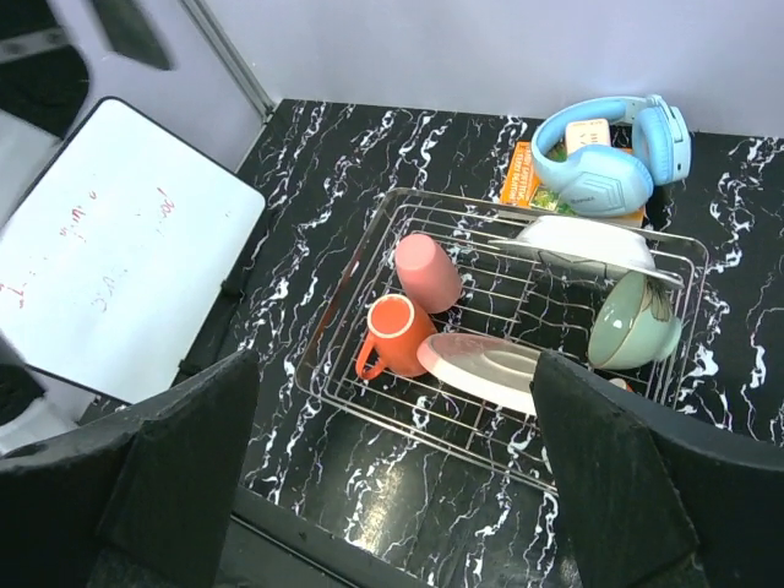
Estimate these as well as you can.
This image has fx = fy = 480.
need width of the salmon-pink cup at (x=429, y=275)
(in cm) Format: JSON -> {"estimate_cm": 6.8}
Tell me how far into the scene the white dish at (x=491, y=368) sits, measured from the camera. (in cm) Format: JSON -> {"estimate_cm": 46.2}
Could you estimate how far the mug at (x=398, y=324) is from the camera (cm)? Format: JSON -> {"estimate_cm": 55.7}
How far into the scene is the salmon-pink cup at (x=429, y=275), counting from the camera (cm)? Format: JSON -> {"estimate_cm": 58.9}
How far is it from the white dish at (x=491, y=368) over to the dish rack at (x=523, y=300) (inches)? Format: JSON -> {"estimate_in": 8.8}
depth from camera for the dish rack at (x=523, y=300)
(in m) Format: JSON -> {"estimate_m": 0.660}
